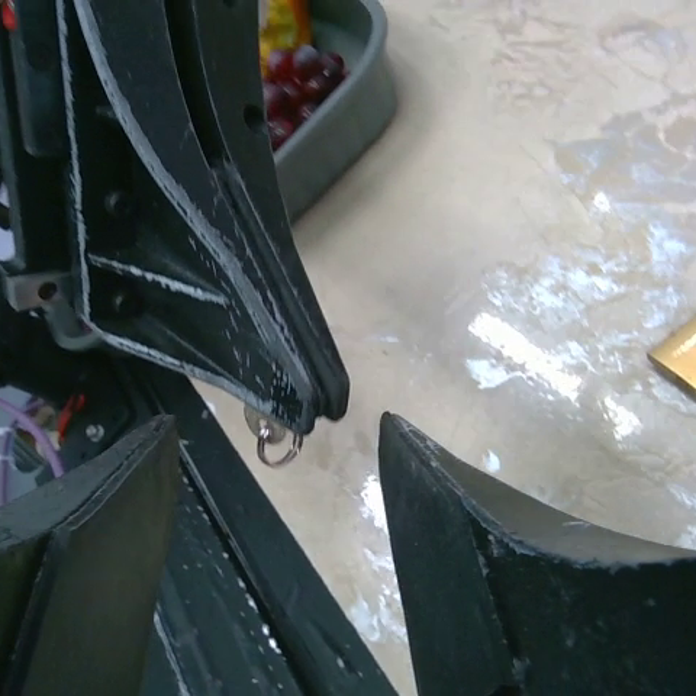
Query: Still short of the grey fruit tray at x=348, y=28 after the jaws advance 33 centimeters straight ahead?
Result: Yes.
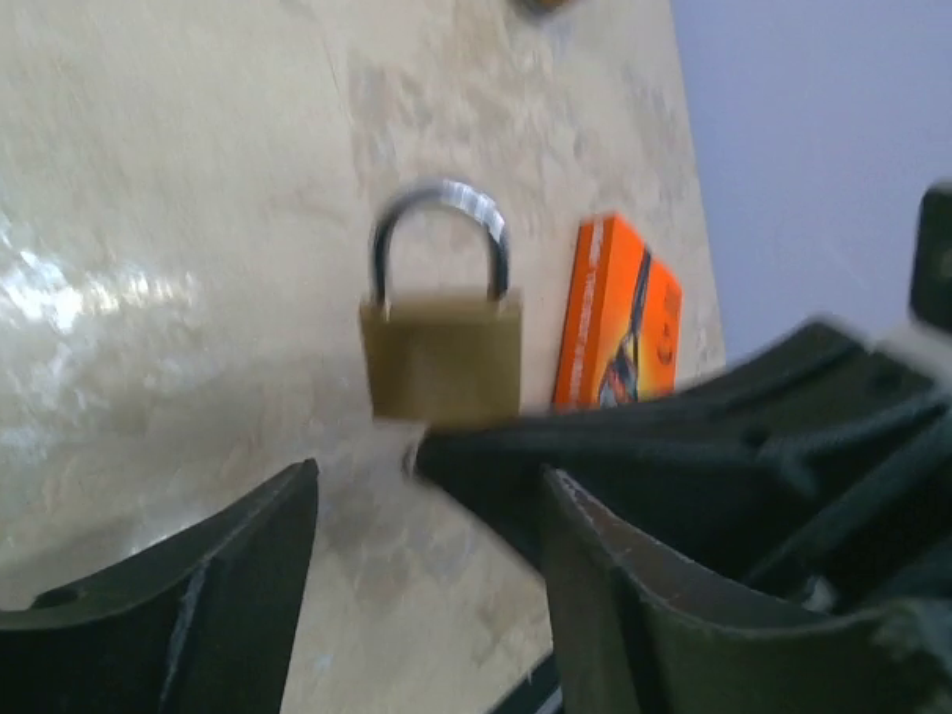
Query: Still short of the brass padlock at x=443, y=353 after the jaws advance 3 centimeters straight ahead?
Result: No.
